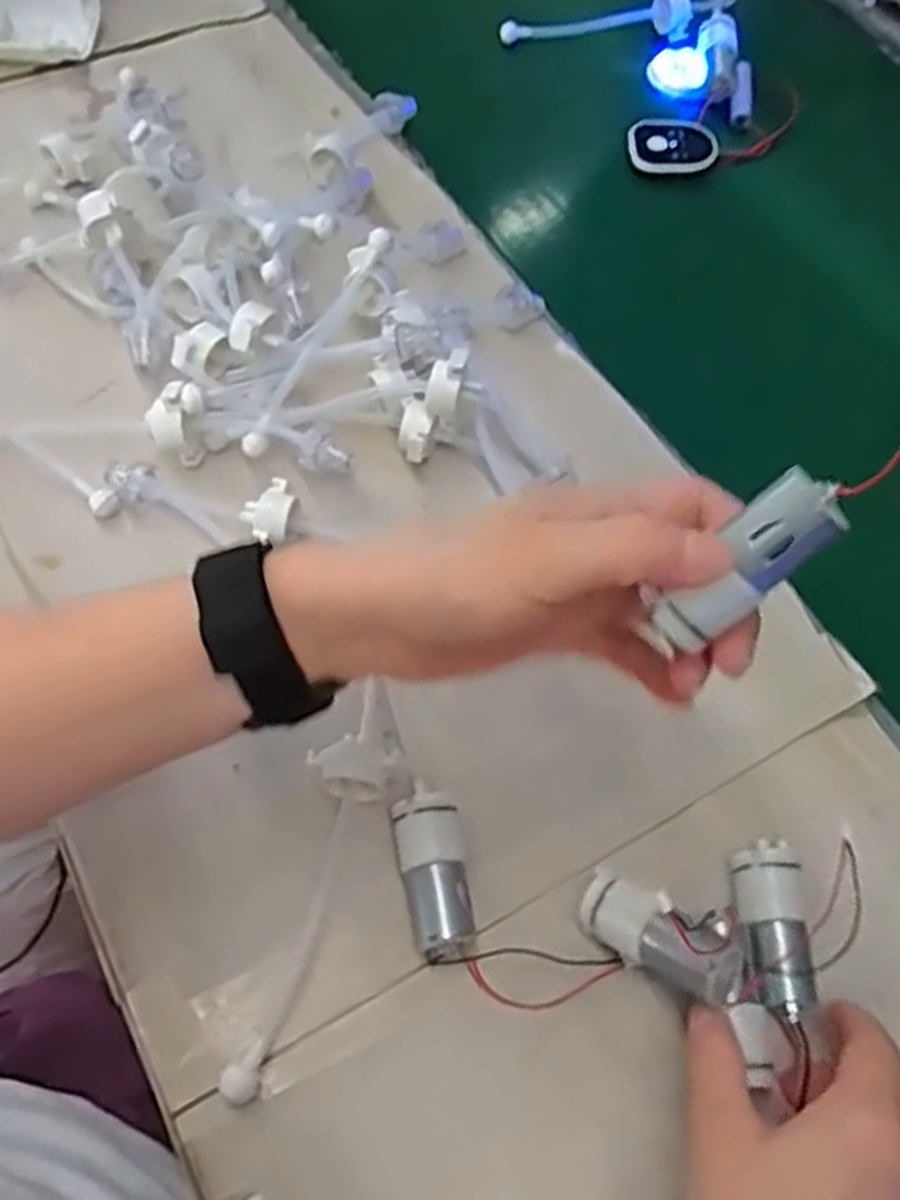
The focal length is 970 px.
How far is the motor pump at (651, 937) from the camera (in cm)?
36.7
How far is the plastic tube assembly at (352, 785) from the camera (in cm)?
38.3
